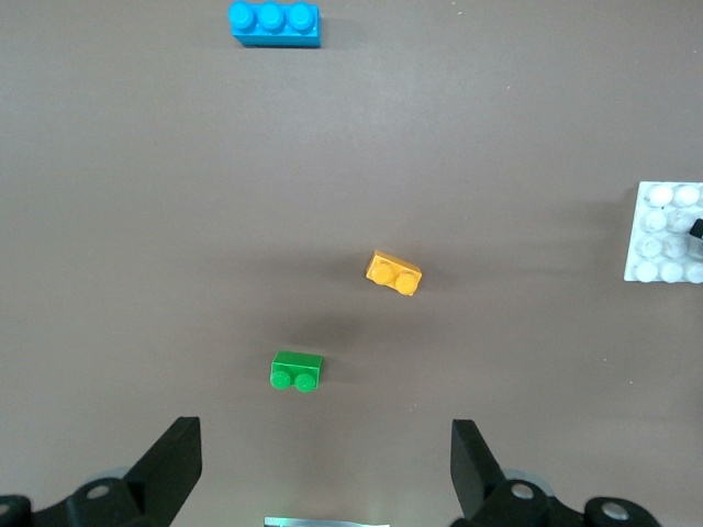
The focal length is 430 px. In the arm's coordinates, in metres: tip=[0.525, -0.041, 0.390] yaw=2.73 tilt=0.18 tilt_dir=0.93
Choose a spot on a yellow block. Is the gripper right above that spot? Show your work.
Yellow block: at (391, 271)
Going straight down, the gripper lands at: (359, 235)
Offset right in the image ≈ 0.039 m
Offset up in the image ≈ -0.034 m
Image right, in the arm's axes = (cos(yaw), sin(yaw)) = (cos(2.73), sin(2.73)) = (-0.916, 0.400)
Image up, in the arm's axes = (-sin(yaw), cos(yaw)) = (-0.400, -0.916)
Move = offset right × image right + offset up × image up = 0.039 × (-0.916, 0.400) + (-0.034) × (-0.400, -0.916) = (-0.022, 0.047) m
Goal = tip + move = (0.525, -0.041) + (-0.022, 0.047) = (0.503, 0.006) m
Length of the move = √((-0.022)² + 0.047²) = 0.052 m
Lined up (within 0.02 m)? 0.052 ≥ 0.02, so no
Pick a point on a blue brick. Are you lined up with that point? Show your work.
Blue brick: at (271, 22)
Going straight down, the gripper lands at: (359, 235)
Offset right in the image ≈ -0.086 m
Offset up in the image ≈ 0.237 m
Image right, in the arm's axes = (cos(yaw), sin(yaw)) = (cos(2.73), sin(2.73)) = (-0.916, 0.400)
Image up, in the arm's axes = (-sin(yaw), cos(yaw)) = (-0.400, -0.916)
Move = offset right × image right + offset up × image up = -0.086 × (-0.916, 0.400) + 0.237 × (-0.400, -0.916) = (-0.016, -0.251) m
Goal = tip + move = (0.525, -0.041) + (-0.016, -0.251) = (0.509, -0.292) m
Length of the move = √((-0.016)² + (-0.251)²) = 0.252 m
Lined up (within 0.02 m)? 0.252 ≥ 0.02, so no
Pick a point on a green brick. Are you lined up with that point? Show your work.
Green brick: at (293, 368)
Going straight down, the gripper lands at: (359, 235)
Offset right in the image ≈ -0.086 m
Offset up in the image ≈ -0.164 m
Image right, in the arm's axes = (cos(yaw), sin(yaw)) = (cos(2.73), sin(2.73)) = (-0.916, 0.400)
Image up, in the arm's axes = (-sin(yaw), cos(yaw)) = (-0.400, -0.916)
Move = offset right × image right + offset up × image up = -0.086 × (-0.916, 0.400) + (-0.164) × (-0.400, -0.916) = (0.144, 0.116) m
Goal = tip + move = (0.525, -0.041) + (0.144, 0.116) = (0.669, 0.075) m
Length of the move = √(0.144² + 0.116²) = 0.185 m
Lined up (within 0.02 m)? 0.185 ≥ 0.02, so no
